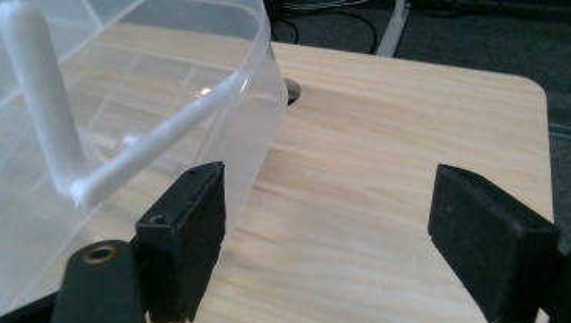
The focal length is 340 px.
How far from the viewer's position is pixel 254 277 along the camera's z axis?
0.238 m

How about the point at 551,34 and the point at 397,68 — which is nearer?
the point at 397,68

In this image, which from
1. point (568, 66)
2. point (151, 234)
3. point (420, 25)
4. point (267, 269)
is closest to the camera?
point (151, 234)

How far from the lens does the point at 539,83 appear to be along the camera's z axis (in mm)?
1233

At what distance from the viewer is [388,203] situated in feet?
0.847

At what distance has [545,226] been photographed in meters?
0.063

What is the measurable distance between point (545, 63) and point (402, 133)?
1.408m

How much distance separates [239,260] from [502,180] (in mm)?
213

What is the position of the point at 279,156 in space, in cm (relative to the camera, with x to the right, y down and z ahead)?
(-0.5, -0.5, 30.1)

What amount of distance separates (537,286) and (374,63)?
12.88 inches

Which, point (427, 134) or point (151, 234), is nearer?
point (151, 234)

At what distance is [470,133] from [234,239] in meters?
0.221

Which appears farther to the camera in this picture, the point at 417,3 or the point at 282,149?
the point at 417,3

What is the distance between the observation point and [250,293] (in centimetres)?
23.1

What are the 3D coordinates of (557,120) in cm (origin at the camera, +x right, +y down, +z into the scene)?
(94.7, -14.1, 112.6)

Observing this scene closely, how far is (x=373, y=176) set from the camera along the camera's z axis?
27.5cm

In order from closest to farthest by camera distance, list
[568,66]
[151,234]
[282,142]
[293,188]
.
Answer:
[151,234] → [293,188] → [282,142] → [568,66]

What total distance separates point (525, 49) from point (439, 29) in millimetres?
358

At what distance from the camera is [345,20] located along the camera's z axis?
1.619m

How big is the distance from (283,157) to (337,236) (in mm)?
87

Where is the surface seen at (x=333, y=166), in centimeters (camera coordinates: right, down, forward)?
(4.1, 0.5, 28.6)

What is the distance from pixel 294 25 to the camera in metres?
1.651

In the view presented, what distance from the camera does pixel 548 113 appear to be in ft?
3.768
